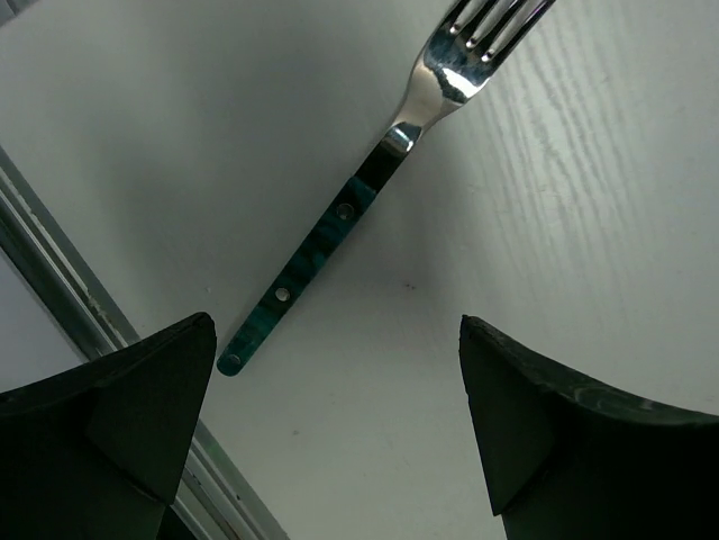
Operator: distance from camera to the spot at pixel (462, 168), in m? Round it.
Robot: 0.17
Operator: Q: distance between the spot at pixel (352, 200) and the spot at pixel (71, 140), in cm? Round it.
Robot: 12
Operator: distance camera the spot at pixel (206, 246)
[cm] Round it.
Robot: 19
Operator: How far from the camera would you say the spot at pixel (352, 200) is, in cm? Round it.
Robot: 17
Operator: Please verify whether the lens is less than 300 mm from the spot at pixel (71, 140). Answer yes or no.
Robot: yes
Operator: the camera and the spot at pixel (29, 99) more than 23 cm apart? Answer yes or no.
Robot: no
